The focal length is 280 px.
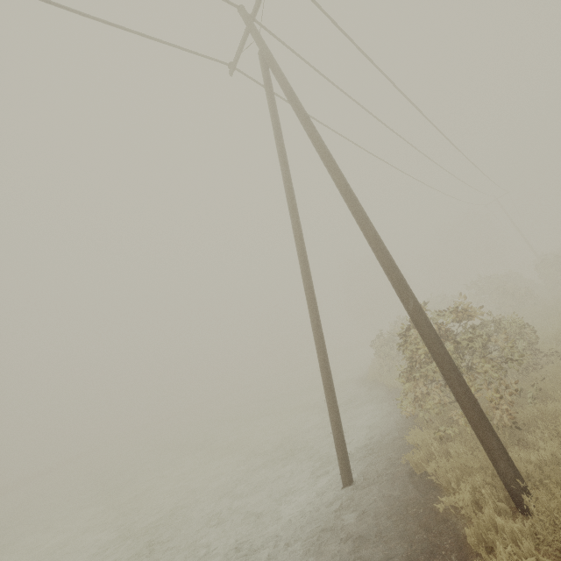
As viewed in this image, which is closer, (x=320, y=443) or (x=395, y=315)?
(x=320, y=443)

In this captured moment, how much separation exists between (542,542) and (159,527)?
10.3m

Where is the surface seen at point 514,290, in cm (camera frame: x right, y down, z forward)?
(1672, 72, 2008)

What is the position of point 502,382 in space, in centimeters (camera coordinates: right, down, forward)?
(471, 216, 595)

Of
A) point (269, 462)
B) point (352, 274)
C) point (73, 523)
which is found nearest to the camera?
point (269, 462)

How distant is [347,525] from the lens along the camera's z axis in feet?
17.9

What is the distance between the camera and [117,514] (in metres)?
12.3

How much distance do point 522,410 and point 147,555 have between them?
10176 mm

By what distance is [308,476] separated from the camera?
8344 millimetres

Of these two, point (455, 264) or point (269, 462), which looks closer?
point (269, 462)

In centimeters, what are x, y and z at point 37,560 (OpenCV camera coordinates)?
(-916, 1055, 1056)

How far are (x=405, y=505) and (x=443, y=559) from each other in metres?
1.46

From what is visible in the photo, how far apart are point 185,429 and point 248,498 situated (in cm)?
3417

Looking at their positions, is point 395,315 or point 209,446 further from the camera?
point 395,315

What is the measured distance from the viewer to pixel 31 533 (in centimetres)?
1485

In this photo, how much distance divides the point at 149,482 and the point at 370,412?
43.5 feet

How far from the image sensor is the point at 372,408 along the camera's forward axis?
12258 mm

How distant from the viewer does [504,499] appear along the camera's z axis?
14.0 ft

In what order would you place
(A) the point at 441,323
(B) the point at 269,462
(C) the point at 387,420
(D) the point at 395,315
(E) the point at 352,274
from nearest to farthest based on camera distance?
(A) the point at 441,323, (C) the point at 387,420, (B) the point at 269,462, (D) the point at 395,315, (E) the point at 352,274

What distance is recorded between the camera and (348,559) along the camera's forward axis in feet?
15.1
